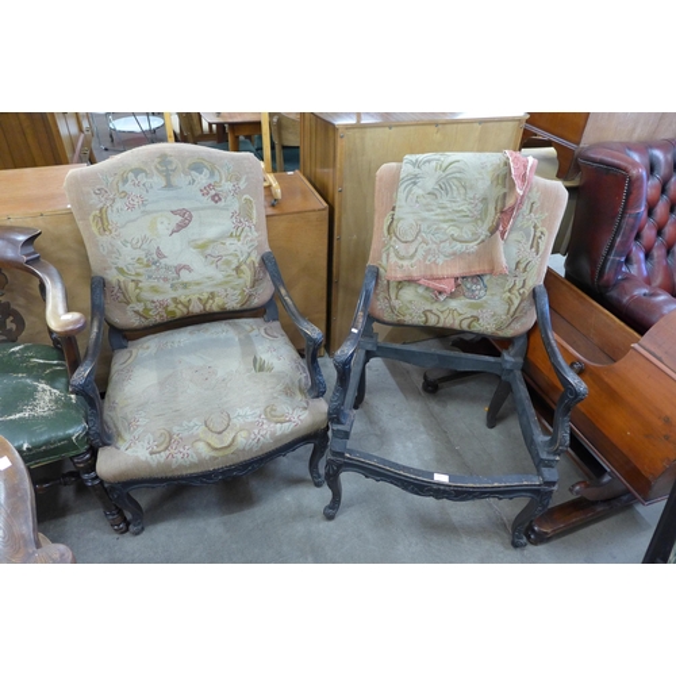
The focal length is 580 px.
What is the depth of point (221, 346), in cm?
186.0
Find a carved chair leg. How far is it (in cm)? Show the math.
Pixel: (99, 491)
Opposite edges: (80, 453), (123, 532)
Size in pixels = √((123 − 80)² + (532 − 453)²) = 90 px
True size ≈ 26.8 cm
Distance = focal length × true size ÷ size in pixels = 580 × 26.8 ÷ 90 = 172.7 cm
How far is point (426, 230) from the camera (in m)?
1.824
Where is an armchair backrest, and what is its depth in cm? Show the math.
Pixel: (173, 233)
Opposite edges: (70, 200), (260, 260)
Size in pixels = √((260 − 70)² + (260 − 200)²) = 199 px
True size ≈ 61.2 cm
Distance = focal length × true size ÷ size in pixels = 580 × 61.2 ÷ 199 = 178.4 cm
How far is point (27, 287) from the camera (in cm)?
190.3
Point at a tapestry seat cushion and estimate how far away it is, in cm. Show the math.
Pixel: (206, 399)
Opposite edges: (108, 426), (306, 372)
Size in pixels = √((306 − 108)² + (426 − 372)²) = 205 px
True size ≈ 60.0 cm
Distance = focal length × true size ÷ size in pixels = 580 × 60.0 ÷ 205 = 169.8 cm
